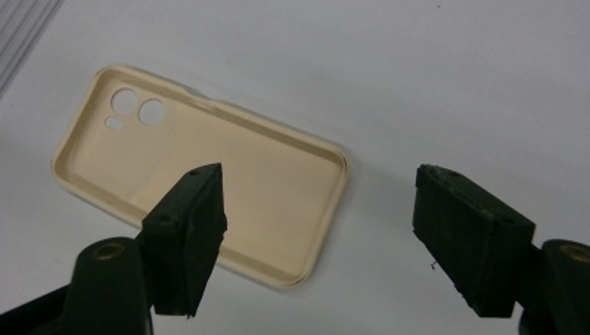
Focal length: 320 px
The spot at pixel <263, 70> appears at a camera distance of 19.7 centimeters.
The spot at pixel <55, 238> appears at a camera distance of 19.3 centimeters.
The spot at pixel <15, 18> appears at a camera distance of 22.1 centimeters.
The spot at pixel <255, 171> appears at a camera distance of 18.7 centimeters.
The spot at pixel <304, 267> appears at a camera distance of 17.5 centimeters.
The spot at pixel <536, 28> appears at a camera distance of 18.4 centimeters.
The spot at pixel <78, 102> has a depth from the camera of 20.6 centimeters.
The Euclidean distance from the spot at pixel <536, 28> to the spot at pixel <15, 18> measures 33.8 centimeters.
